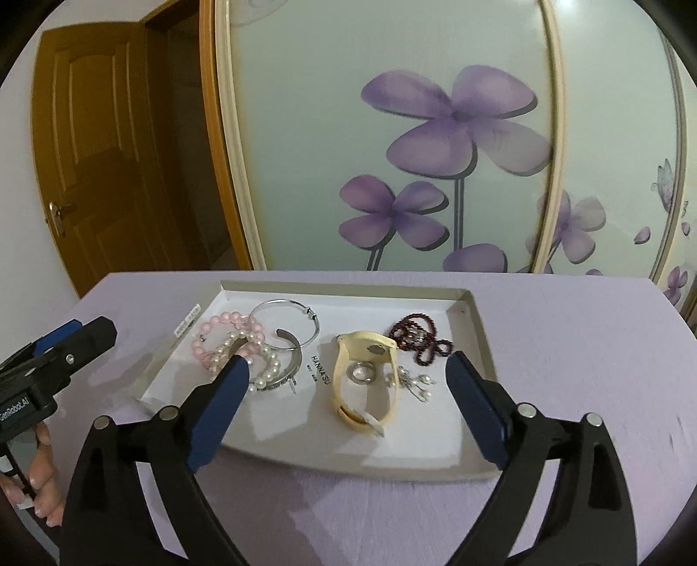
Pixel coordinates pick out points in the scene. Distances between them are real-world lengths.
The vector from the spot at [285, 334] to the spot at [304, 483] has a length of 0.14 meters.
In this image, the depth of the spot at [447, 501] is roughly 0.12 meters.
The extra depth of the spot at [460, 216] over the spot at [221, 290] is 0.30 meters.
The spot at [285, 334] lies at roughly 0.25 meters from the camera.
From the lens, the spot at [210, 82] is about 0.46 meters away.
